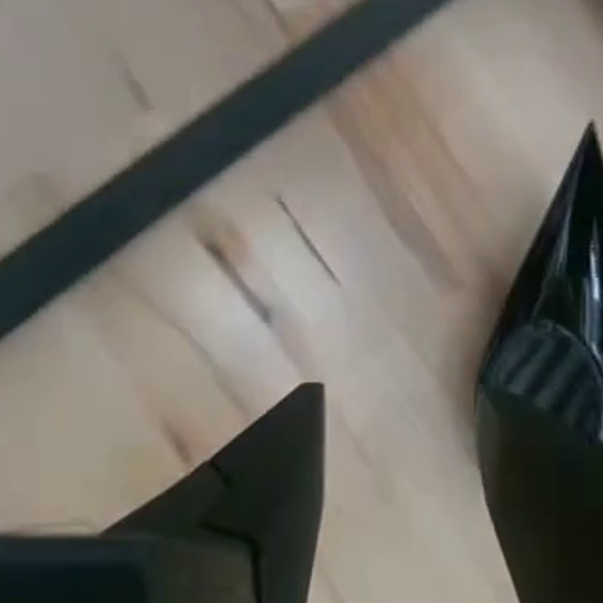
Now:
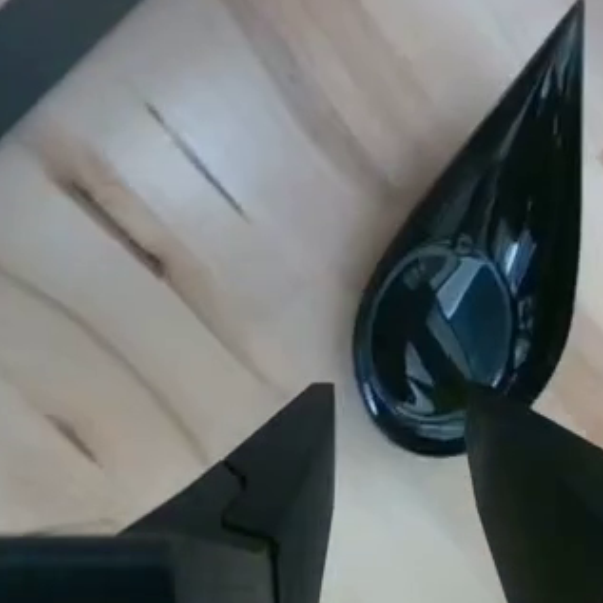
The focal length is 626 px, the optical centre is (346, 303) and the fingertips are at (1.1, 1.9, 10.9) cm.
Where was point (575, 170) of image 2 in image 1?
out of view
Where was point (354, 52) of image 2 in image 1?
[438, 177]
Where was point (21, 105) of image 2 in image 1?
[187, 189]
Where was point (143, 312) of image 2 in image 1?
[250, 350]
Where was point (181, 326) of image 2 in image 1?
[279, 365]
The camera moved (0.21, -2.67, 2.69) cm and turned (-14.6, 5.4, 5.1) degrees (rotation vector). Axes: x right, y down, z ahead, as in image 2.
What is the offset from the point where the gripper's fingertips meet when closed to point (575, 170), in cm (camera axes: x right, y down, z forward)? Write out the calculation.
Same point in image 1: out of view, so can't triangulate
Estimated depth: about 13.9 cm
Right of the camera = (x - centre x) * depth / focal length = (575 - 346) * 13.9 / 626 = 5.1 cm
Down from the camera = (y - centre y) * depth / focal length = (170 - 303) * 13.9 / 626 = -3.0 cm
Offset = (right, down, depth) - fingertips = (5.1, -3.0, 13.9) - (1.1, 1.9, 10.9) = (4.0, -4.9, 3.0) cm
Between the fingers? no
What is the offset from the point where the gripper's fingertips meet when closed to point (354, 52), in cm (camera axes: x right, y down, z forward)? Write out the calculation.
Same point in image 1: (438, 177)
Lens distortion: small
With the camera's turn undone = (438, 177) rotated by (14.6, -5.4, -5.1) degrees = (364, -6)
Parallax in y = -6 - 52 = -58 px
Pixels from centre = -6 - 303 = -309 px
Depth = (focal length * move down - pixels from centre * move ahead) / parallax = (626 * (-2.67) - (-309) * 2.69) / (-58) = (-1671.42 - (-831.21)) / (-58) = -840.21 / (-58) = 14.5 cm
Right of the camera = (x - centre x) * depth / focal length = (354 - 346) * 14.5 / 626 = 0.2 cm
Down from the camera = (y - centre y) * depth / focal length = (52 - 303) * 14.5 / 626 = -5.8 cm
Offset = (right, down, depth) - fingertips = (0.2, -5.8, 14.5) - (1.1, 1.9, 10.9) = (-0.9, -7.7, 3.6) cm
Between the fingers? no
